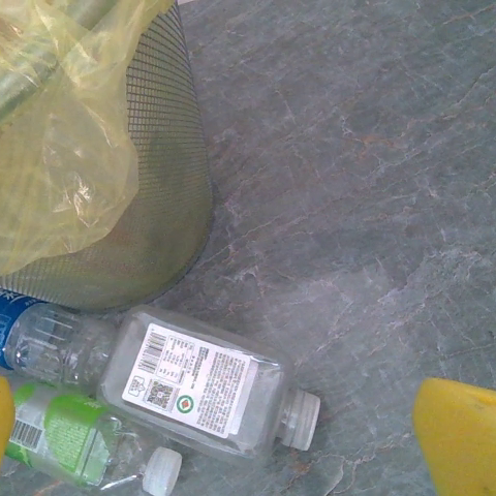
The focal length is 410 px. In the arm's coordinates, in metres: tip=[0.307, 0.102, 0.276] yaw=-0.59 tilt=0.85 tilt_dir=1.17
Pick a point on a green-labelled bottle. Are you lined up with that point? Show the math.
Green-labelled bottle: at (71, 439)
Where the gripper would land if lowered vertically: (272, 400)
Gap right in the picture ≈ -0.147 m
Gap up in the picture ≈ -0.028 m
Picture right, in the arm's axes = (cos(yaw), sin(yaw)) = (cos(-0.59), sin(-0.59)) = (0.831, -0.556)
Picture up, in the arm's axes = (-sin(yaw), cos(yaw)) = (0.556, 0.831)
Move = gap right × picture right + gap up × picture up = -0.147 × (0.831, -0.556) + (-0.028) × (0.556, 0.831) = (-0.138, 0.058) m
Goal = tip + move = (0.307, 0.102) + (-0.138, 0.058) = (0.169, 0.160) m
Distance to move = √((-0.138)² + 0.058²) = 0.150 m
Lined up (within 0.02 m)? 0.150 ≥ 0.02, so no
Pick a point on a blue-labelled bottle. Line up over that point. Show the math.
Blue-labelled bottle: at (9, 329)
Where the gripper would land if lowered vertically: (272, 400)
Gap right in the picture ≈ -0.209 m
Gap up in the picture ≈ 0.053 m
Picture right, in the arm's axes = (cos(yaw), sin(yaw)) = (cos(-0.59), sin(-0.59)) = (0.831, -0.556)
Picture up, in the arm's axes = (-sin(yaw), cos(yaw)) = (0.556, 0.831)
Move = gap right × picture right + gap up × picture up = -0.209 × (0.831, -0.556) + 0.053 × (0.556, 0.831) = (-0.144, 0.160) m
Goal = tip + move = (0.307, 0.102) + (-0.144, 0.160) = (0.163, 0.262) m
Distance to move = √((-0.144)² + 0.160²) = 0.215 m
Already lined up (within 0.02 m)? 0.215 ≥ 0.02, so no
